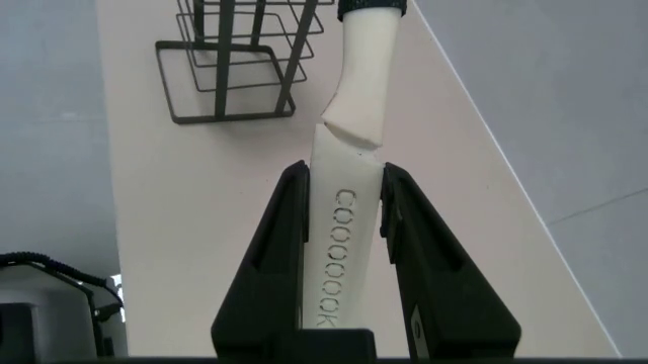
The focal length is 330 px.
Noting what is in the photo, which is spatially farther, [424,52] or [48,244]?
[48,244]

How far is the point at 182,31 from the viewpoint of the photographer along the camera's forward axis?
0.412 meters

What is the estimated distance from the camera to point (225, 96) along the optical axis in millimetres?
349

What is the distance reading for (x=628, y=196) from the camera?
1.390 ft

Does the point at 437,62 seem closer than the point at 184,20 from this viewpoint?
No

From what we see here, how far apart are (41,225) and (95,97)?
468 mm

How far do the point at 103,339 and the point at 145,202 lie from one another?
59.0cm

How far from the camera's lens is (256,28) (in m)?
0.433

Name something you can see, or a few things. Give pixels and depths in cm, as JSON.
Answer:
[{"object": "white knife", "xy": [350, 204], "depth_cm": 11.4}]

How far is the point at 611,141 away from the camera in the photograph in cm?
42.3

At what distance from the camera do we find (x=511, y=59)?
1.699ft

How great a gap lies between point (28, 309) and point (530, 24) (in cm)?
100.5

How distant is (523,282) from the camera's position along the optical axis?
423mm

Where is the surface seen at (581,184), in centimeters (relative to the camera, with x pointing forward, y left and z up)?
(46.1, -36.9, -0.1)

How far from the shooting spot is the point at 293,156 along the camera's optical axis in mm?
388

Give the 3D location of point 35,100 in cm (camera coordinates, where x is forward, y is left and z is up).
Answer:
(107.6, 93.6, 27.4)

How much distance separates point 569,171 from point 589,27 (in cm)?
19.1

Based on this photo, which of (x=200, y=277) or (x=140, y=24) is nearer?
(x=200, y=277)
